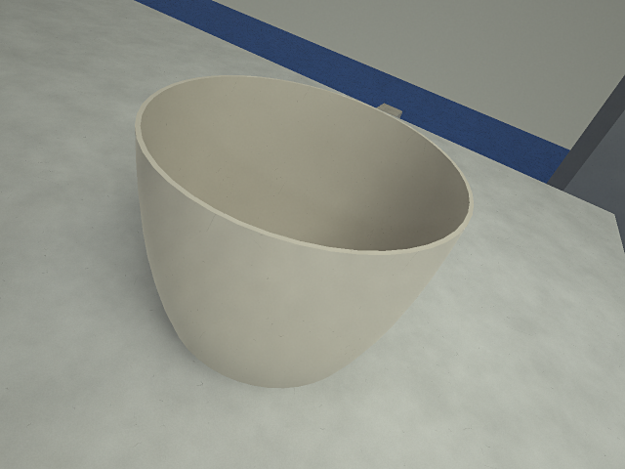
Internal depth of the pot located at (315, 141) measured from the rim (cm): 16.3
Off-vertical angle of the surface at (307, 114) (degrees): 2
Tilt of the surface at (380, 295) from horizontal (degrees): 88
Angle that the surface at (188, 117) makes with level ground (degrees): 88
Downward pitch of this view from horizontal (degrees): 37
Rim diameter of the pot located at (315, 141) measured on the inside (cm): 22.9
